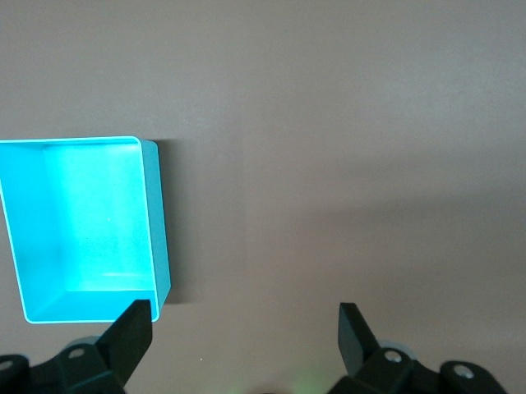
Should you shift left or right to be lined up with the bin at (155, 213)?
Left.
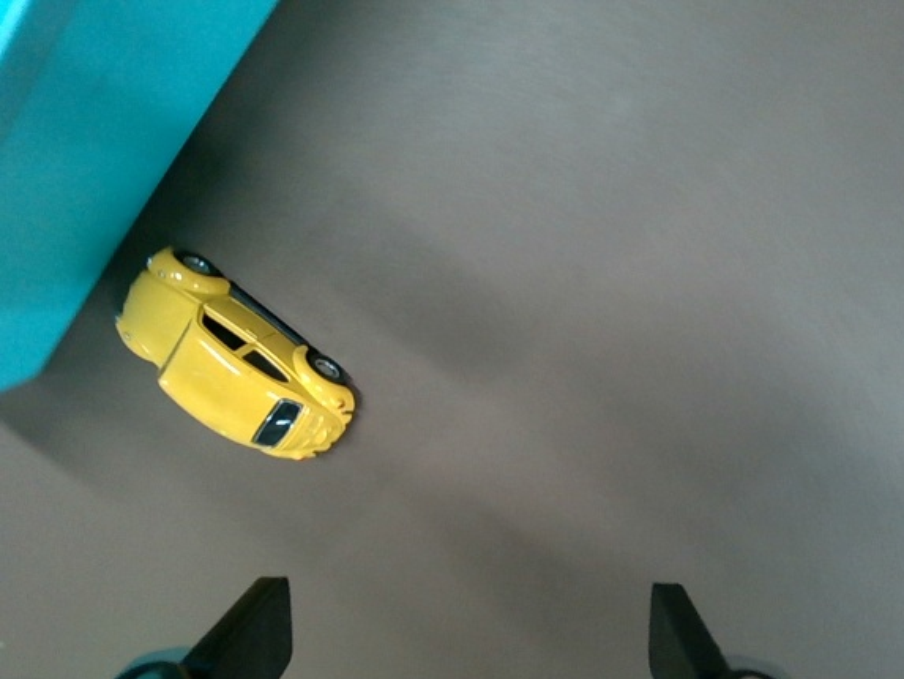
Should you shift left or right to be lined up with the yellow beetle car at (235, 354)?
Left.
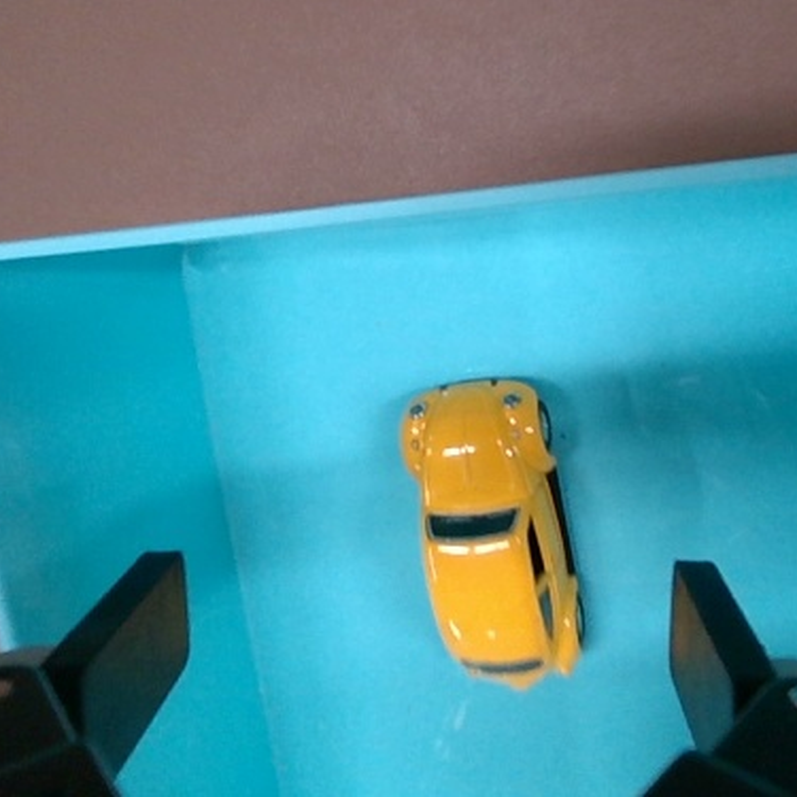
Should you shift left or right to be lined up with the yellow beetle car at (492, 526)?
Right.
